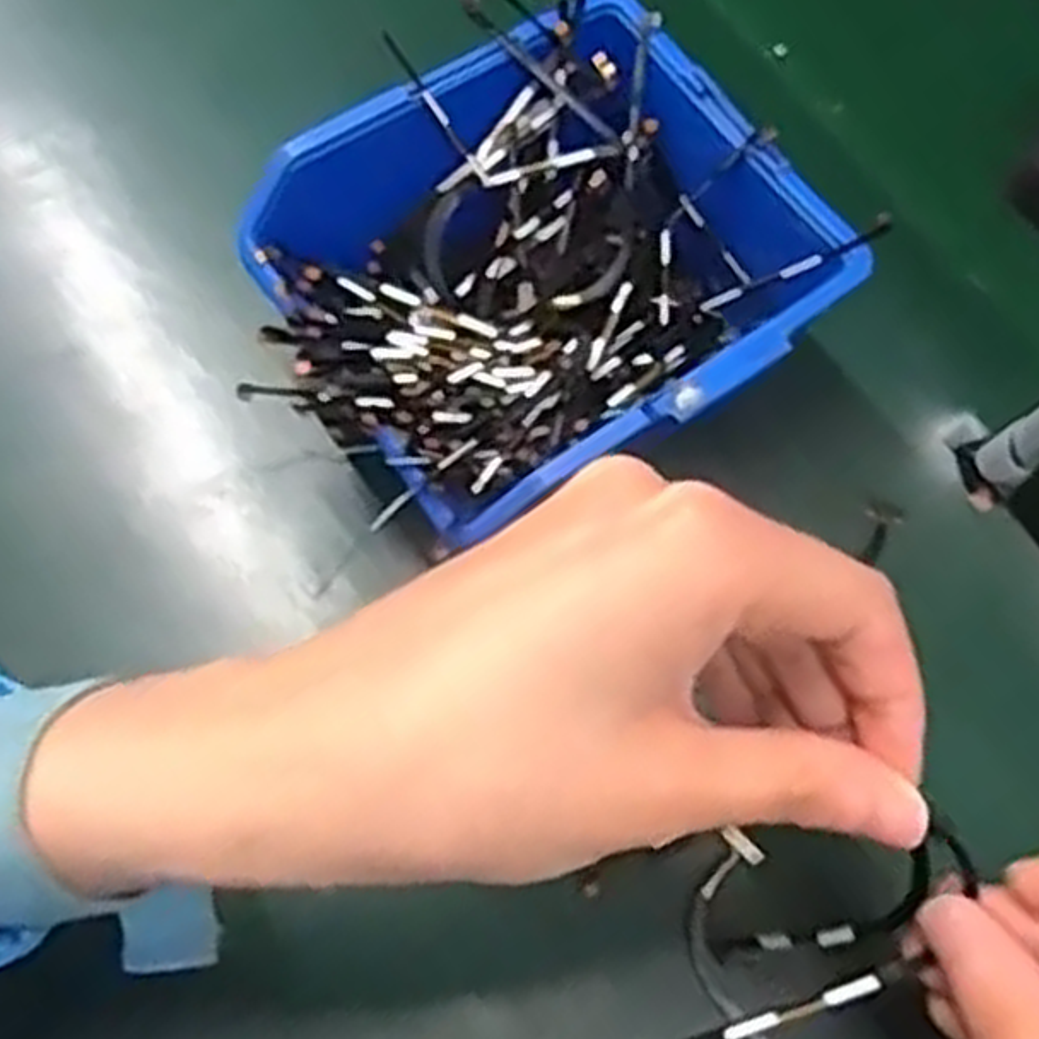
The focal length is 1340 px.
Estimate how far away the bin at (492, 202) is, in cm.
35.1
